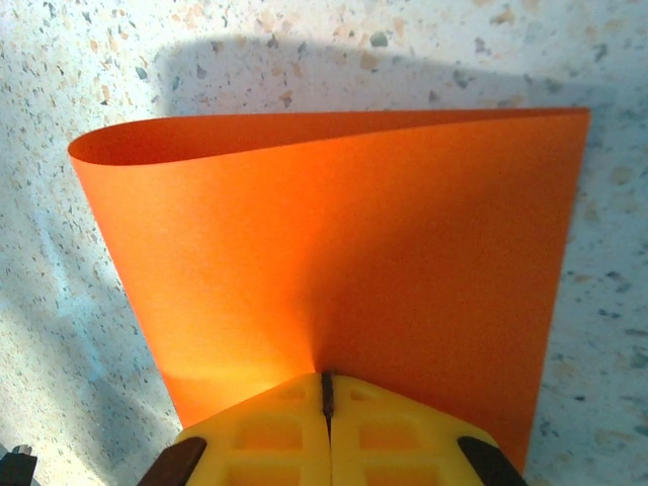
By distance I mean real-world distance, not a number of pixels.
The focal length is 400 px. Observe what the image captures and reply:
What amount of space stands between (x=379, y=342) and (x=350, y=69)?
51 mm

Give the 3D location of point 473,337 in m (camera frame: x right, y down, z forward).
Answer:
(0.026, 0.016, 0.069)

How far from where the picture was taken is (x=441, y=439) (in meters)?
0.06

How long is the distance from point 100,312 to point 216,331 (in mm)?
76

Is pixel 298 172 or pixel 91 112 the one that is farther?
pixel 91 112

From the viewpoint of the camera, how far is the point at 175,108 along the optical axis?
3.68 inches

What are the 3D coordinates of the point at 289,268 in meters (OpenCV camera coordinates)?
(-0.007, 0.004, 0.079)

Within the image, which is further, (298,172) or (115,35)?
(115,35)

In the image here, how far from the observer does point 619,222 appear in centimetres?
5.3

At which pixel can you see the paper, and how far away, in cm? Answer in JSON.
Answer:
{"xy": [354, 243], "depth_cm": 7.1}

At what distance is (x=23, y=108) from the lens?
0.13 m

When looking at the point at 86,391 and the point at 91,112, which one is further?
the point at 86,391

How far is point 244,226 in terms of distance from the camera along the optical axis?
79 mm

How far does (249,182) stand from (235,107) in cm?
2.0

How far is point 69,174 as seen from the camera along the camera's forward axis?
0.13 m

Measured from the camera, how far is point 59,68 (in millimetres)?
115

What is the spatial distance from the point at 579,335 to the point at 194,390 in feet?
0.33

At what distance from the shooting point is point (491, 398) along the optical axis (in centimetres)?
7.1
